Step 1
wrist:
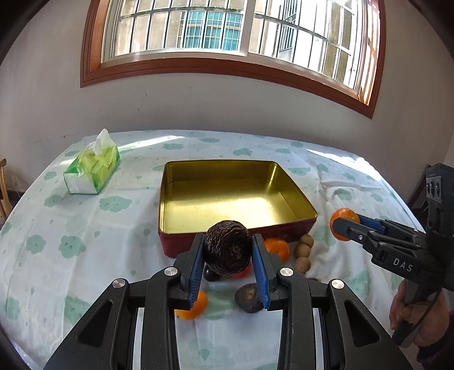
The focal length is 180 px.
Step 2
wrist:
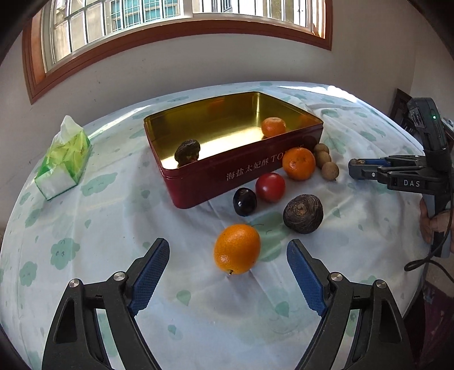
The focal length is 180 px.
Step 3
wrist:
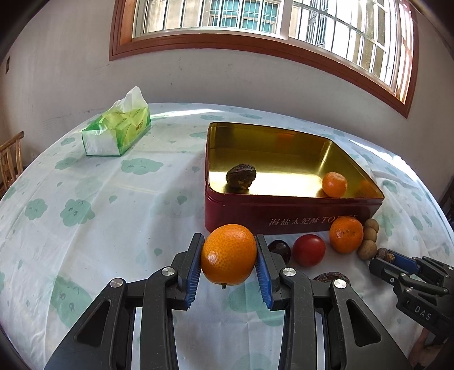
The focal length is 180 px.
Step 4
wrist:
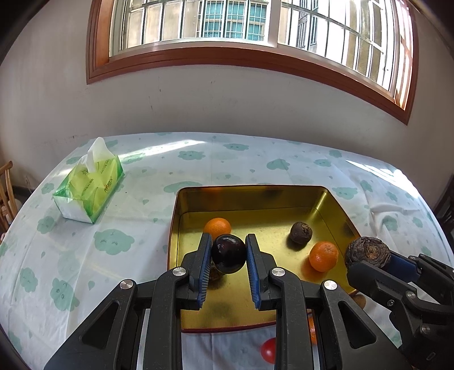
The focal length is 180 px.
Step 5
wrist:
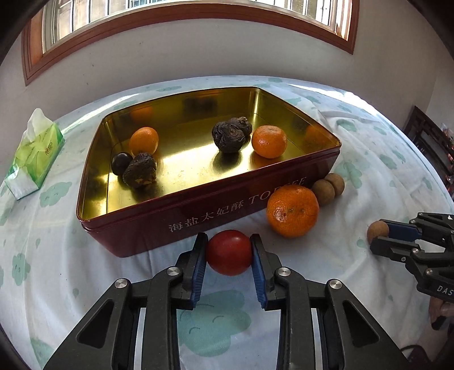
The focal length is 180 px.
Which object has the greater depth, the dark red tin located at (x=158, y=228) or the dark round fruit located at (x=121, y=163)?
dark round fruit
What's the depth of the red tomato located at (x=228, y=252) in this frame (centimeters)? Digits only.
9.9
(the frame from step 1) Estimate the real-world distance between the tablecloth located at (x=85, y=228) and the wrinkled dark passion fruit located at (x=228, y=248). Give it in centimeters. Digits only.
26.8
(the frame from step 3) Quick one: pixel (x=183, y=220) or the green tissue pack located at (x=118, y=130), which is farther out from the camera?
green tissue pack located at (x=118, y=130)
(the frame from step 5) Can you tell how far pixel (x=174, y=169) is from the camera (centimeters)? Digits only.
17.8
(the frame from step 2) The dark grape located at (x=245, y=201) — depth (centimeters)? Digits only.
16.1
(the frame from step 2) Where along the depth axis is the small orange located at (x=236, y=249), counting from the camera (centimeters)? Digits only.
11.8
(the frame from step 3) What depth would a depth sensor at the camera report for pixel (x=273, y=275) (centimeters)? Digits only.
7.7
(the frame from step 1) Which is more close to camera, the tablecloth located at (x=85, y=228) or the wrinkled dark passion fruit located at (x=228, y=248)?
wrinkled dark passion fruit
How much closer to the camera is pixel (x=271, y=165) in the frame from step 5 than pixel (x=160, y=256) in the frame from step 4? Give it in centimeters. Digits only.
8.9
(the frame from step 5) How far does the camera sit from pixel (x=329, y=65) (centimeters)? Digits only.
57.1
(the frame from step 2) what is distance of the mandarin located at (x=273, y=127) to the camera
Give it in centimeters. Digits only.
25.0
